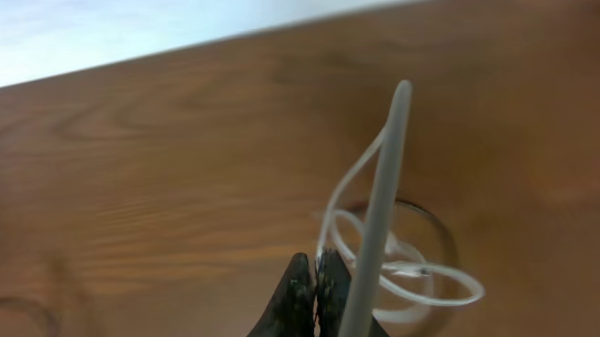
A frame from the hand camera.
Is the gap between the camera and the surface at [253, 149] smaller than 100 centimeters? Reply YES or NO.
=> YES
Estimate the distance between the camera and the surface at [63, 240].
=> around 47.1 centimeters
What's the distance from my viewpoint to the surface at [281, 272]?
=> around 42.8 centimeters
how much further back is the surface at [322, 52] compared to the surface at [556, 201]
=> around 11.1 centimeters
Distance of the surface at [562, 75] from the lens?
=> around 47.6 centimeters
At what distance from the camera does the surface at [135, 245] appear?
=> around 45.8 centimeters
